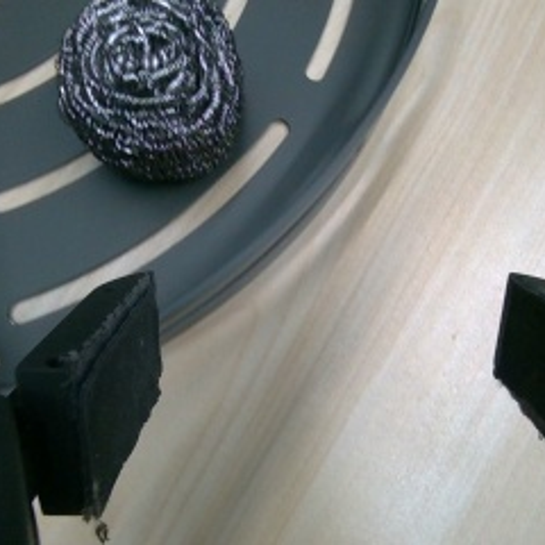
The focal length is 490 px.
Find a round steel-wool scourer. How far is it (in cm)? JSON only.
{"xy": [151, 71], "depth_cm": 14.2}
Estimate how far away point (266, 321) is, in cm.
17.2
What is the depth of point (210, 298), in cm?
17.1
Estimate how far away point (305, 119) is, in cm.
18.6
